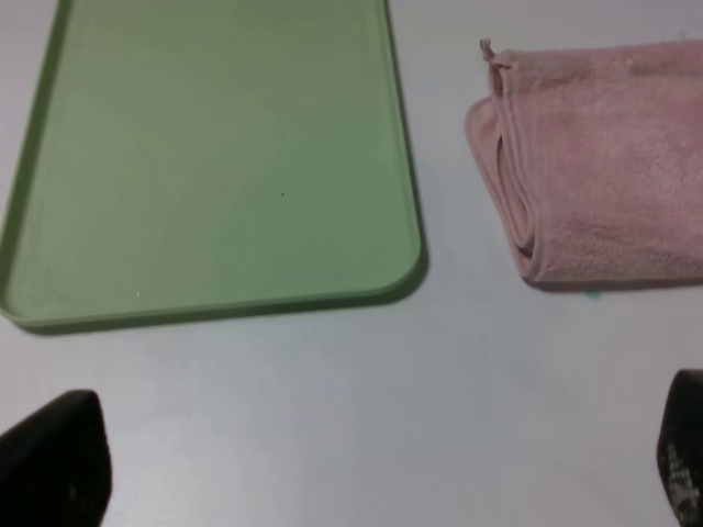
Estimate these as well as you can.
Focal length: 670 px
**Question:** Estimate the camera's range to the tray at [220, 165]. Answer in meters. Format: JSON
**Answer:** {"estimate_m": 0.464}

**Question:** What is the true 3D distance from the tray at [220, 165] to the spot at pixel [302, 236]? Answer in meters. Format: JSON
**Answer:** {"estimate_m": 0.087}

**Question:** What's the camera's distance to the spot at pixel [521, 502]? Answer in meters. Format: JSON
**Answer:** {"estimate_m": 0.333}

**Question:** checking depth order, the spot at pixel [97, 359] or the spot at pixel [605, 490] nearer the camera? Format: JSON
**Answer:** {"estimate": "spot at pixel [605, 490]"}

**Question:** Find the depth of the spot at pixel [302, 236]. Answer in meters. Format: JSON
**Answer:** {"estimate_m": 0.427}

**Question:** Along the viewing direction, how far away is the spot at pixel [219, 363]? Answer in meters. Format: JSON
**Answer:** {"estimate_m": 0.384}

**Question:** From the camera's point of view, is the spot at pixel [561, 175] more than 0.8 meters away? Format: JSON
**Answer:** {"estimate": false}

